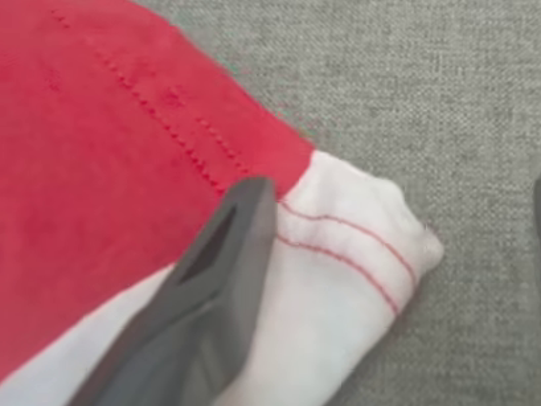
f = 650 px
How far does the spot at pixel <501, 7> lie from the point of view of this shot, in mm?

128 millimeters

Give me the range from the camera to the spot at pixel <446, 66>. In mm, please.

123 millimeters

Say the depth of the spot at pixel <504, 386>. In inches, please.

3.7 inches

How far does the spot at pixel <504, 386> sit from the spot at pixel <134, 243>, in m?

0.060 meters

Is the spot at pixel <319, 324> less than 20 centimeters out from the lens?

yes

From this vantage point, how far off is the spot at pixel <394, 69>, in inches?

5.0 inches

